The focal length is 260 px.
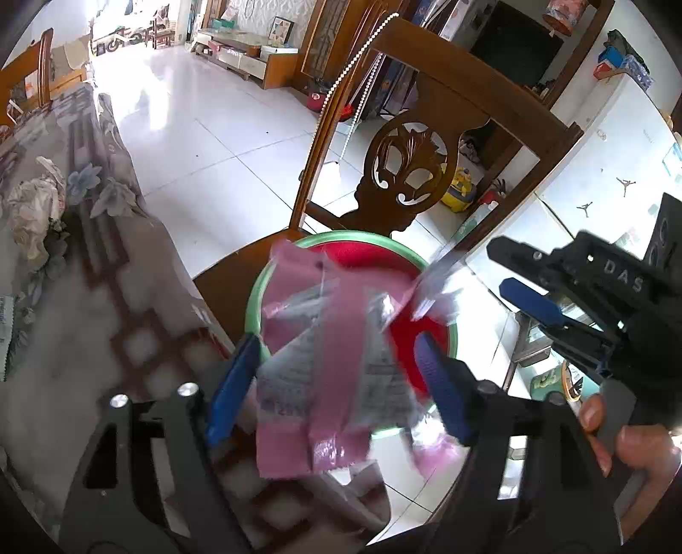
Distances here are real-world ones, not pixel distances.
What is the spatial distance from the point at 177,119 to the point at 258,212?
1.15 meters

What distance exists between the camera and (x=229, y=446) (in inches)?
4.31

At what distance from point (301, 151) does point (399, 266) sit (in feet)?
4.68

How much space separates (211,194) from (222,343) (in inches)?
47.22

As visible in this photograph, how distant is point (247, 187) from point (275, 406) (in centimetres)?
130.7

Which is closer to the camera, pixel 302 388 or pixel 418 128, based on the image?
pixel 302 388

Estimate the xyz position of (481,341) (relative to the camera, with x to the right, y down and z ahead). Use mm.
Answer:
(741, 384, 1191)

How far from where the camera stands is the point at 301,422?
0.328 ft

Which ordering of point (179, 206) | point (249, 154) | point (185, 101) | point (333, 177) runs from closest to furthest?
point (333, 177)
point (179, 206)
point (249, 154)
point (185, 101)

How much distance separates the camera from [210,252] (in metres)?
0.99

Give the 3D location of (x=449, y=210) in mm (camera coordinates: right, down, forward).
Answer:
(761, -396, 1686)

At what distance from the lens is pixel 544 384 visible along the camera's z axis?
1030mm

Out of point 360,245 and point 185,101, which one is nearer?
point 360,245

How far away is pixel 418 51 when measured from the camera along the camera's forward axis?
31.2 centimetres

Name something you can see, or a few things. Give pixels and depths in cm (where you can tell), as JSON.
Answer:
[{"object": "wooden chair", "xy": [426, 141], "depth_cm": 40.2}, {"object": "counter", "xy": [64, 341]}, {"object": "pink wrapper", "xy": [324, 362]}]

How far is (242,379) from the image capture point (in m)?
0.09

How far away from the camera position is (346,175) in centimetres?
150.6

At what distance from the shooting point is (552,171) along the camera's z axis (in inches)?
11.68
